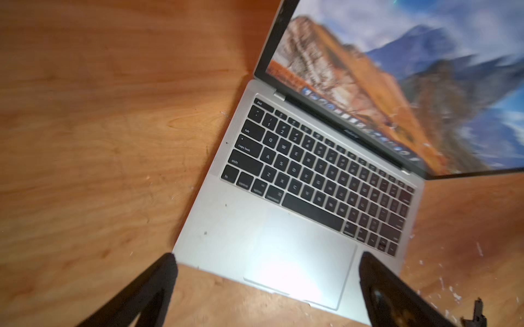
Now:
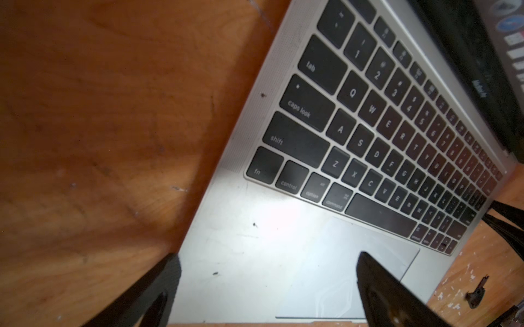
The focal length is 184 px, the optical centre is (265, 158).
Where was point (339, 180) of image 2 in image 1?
[273, 184]
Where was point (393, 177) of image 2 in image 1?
[310, 184]
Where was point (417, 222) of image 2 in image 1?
[344, 220]
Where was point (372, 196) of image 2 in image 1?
[299, 195]
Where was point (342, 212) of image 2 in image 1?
[280, 204]
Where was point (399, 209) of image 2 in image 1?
[324, 207]
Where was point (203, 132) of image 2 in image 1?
[202, 159]
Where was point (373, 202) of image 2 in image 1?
[299, 199]
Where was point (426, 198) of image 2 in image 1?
[345, 201]
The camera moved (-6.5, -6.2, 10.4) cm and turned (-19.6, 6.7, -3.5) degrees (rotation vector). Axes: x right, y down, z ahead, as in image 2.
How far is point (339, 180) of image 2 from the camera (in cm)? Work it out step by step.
Same point in image 1: (273, 184)
Lens distortion: small
Corrected for the turn = (273, 184) rotated by (19.6, -6.7, 3.5) degrees = (252, 120)
Disparity in x = 252 - 339 = -87 px
Pixels from centre = 252 - 265 = -13 px
Depth = (focal length * move right - pixels from centre * move ahead) / disparity = (184 * (-6.5) - (-13) * 10.4) / (-87) = (-1196 - (-135.2)) / (-87) = -1060.8 / (-87) = 12.2 cm
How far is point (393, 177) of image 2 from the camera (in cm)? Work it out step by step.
Same point in image 1: (310, 184)
Lens distortion: small
Corrected for the turn = (310, 184) rotated by (19.6, -6.7, 3.5) degrees = (288, 123)
Disparity in x = 288 - 393 = -105 px
Pixels from centre = 288 - 265 = 23 px
Depth = (focal length * move right - pixels from centre * move ahead) / disparity = (184 * (-6.5) - 23 * 10.4) / (-105) = (-1196 - 239.2) / (-105) = -1435.2 / (-105) = 13.7 cm
